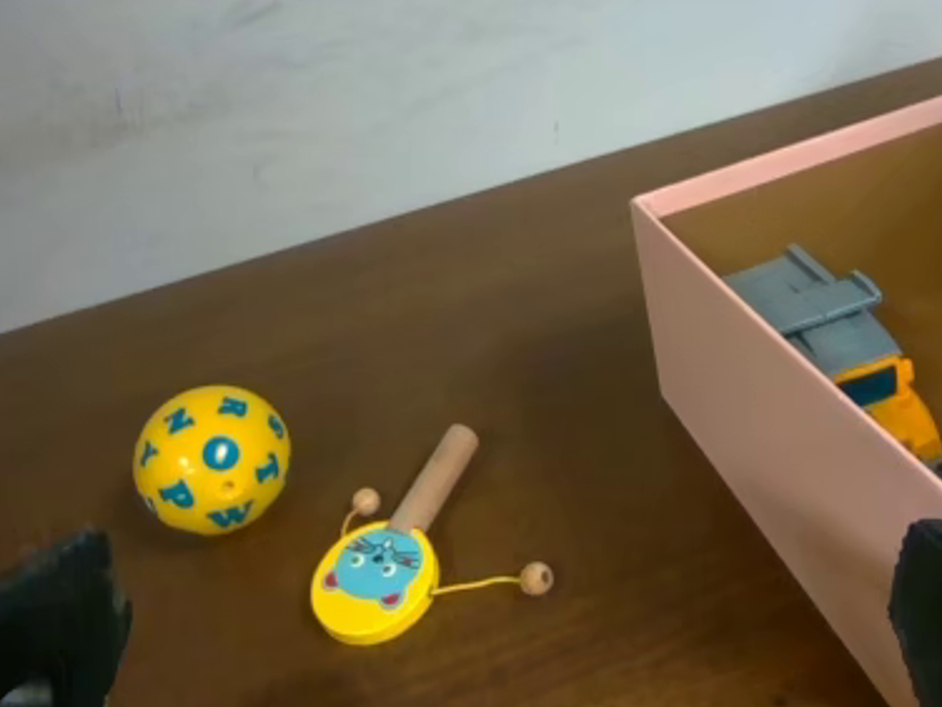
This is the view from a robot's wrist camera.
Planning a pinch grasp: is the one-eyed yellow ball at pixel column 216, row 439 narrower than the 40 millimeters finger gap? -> No
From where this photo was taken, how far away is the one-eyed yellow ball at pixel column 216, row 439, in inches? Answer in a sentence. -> From where the picture was taken, the one-eyed yellow ball at pixel column 216, row 439 is about 13.0 inches away.
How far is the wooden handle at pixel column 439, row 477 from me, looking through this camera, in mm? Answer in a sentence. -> In this image, the depth of the wooden handle at pixel column 439, row 477 is roughly 346 millimeters.
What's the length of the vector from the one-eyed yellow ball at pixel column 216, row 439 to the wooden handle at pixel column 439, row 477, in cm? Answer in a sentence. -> A string stretched from the one-eyed yellow ball at pixel column 216, row 439 to the wooden handle at pixel column 439, row 477 would measure 9.3 centimeters.
